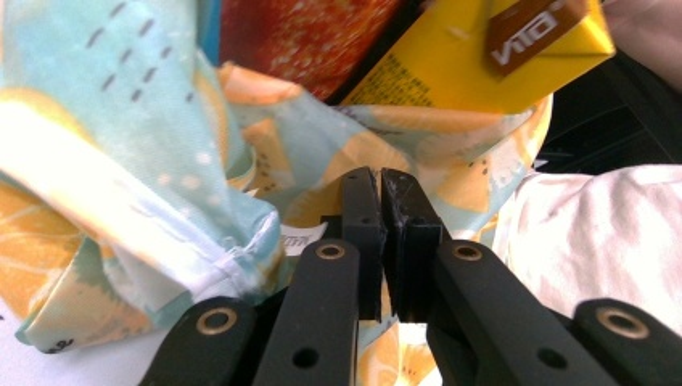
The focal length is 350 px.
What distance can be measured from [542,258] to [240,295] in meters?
0.216

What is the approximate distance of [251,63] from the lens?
0.306ft

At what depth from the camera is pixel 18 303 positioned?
0.251 ft

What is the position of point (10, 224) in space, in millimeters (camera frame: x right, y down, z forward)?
(-77, 7, 81)

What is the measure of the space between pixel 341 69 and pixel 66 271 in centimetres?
8.9

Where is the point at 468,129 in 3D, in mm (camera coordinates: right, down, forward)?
(38, -19, 105)

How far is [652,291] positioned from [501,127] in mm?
158

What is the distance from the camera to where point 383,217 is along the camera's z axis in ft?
0.292

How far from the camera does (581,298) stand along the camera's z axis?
7.65 inches

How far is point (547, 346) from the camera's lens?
1.97 inches

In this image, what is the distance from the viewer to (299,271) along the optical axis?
66mm

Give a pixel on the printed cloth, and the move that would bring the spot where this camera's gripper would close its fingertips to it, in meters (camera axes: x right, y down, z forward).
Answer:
(160, 217), offset (-0.041, 0.002, -0.052)

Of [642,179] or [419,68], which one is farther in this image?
[642,179]

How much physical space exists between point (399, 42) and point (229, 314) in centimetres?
8.2

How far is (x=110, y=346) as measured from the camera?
9.7 centimetres

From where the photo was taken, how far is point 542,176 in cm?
28.8

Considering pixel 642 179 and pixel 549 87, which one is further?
pixel 642 179

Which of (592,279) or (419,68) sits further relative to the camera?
(592,279)
